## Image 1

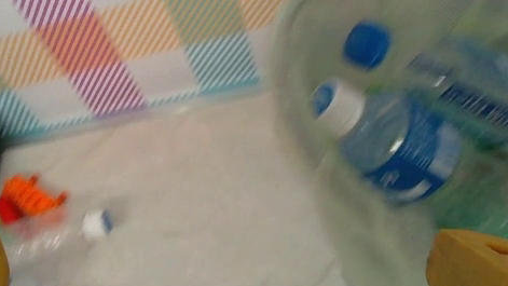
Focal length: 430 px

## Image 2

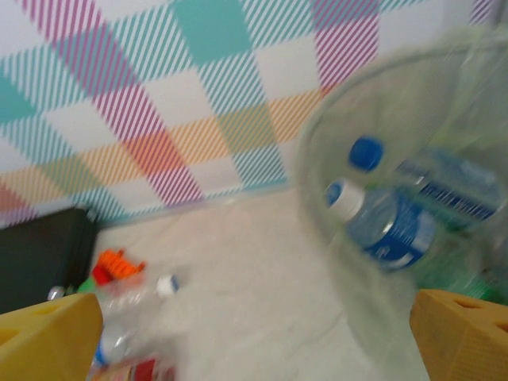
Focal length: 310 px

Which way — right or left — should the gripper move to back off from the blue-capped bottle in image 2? left
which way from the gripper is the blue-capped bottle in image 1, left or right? right
